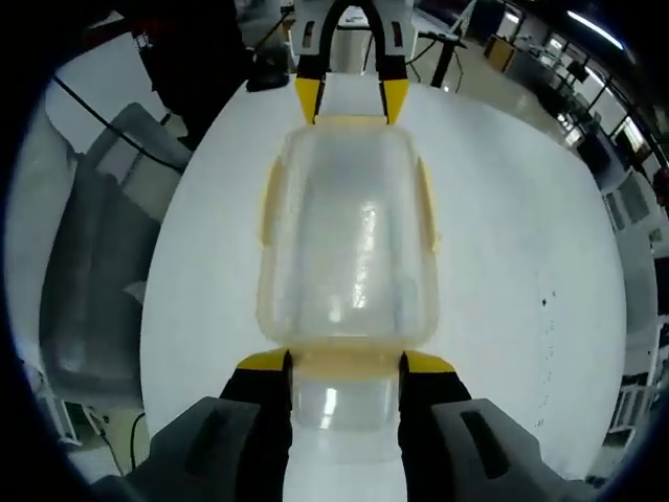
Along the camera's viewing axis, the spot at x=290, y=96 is 14 in out.
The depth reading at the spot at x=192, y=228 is 10 in.
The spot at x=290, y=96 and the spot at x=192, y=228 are 12 in apart.
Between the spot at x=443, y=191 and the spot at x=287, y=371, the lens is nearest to the spot at x=287, y=371.
